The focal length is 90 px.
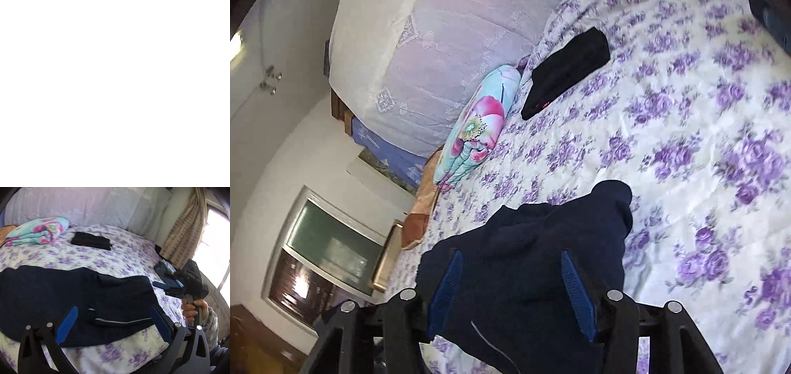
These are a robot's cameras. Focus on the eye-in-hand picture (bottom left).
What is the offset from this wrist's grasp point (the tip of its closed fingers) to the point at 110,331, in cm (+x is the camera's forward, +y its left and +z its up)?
(4.0, 0.6, -7.3)

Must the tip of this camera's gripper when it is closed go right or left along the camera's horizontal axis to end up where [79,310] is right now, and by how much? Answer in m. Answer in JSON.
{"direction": "left", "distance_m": 0.072}

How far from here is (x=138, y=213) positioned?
2.377 ft

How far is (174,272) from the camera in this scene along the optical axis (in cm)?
18.7

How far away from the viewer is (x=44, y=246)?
325mm

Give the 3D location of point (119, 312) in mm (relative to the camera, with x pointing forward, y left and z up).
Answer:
(208, -14, -77)

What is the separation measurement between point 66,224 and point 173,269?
1.005m

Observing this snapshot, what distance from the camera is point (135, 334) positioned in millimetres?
183

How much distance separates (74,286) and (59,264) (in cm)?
15.4

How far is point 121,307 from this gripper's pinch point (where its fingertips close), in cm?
9.7

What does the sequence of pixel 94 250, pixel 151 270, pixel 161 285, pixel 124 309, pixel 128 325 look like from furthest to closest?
1. pixel 151 270
2. pixel 94 250
3. pixel 161 285
4. pixel 124 309
5. pixel 128 325

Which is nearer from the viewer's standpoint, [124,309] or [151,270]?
[124,309]

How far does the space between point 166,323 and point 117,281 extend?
0.707 ft

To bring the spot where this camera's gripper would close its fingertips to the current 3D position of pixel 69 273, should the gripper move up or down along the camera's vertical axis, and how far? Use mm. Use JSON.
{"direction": "up", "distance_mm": 60}

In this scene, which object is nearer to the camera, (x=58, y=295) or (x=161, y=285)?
(x=58, y=295)

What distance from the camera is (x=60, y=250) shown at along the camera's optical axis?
0.364 m

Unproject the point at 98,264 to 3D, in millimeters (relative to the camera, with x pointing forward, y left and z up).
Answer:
(394, 69, 79)

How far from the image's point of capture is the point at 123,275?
0.390 metres

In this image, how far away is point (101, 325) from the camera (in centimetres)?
17.4

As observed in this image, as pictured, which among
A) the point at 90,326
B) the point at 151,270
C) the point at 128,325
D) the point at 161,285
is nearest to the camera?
the point at 90,326

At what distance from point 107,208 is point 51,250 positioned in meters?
0.673

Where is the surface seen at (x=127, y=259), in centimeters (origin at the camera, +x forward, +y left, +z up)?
(58.0, -9.5, 15.0)

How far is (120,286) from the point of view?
0.270 metres

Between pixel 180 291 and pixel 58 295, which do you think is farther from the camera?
pixel 180 291

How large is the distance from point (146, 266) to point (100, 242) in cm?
38.1

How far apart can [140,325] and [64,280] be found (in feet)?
0.759

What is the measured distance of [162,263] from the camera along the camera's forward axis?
574mm
